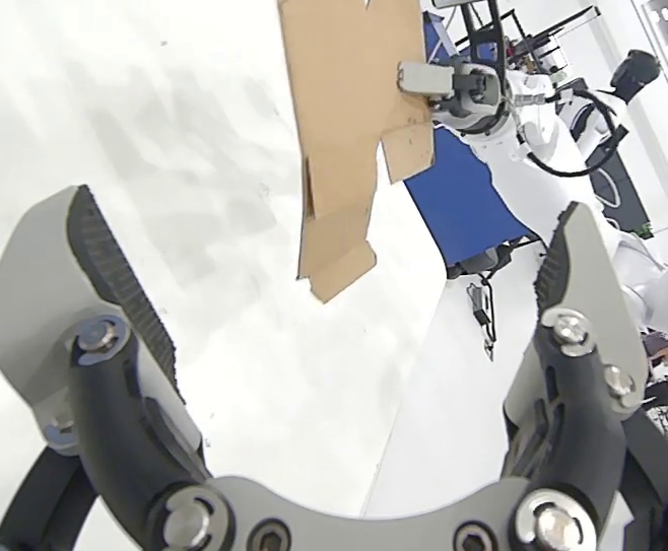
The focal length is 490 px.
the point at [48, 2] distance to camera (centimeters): 35
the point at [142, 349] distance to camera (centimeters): 9
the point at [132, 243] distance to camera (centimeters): 35
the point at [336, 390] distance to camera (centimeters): 48
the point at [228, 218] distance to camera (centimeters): 44
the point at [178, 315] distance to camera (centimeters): 36
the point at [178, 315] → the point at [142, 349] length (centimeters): 28
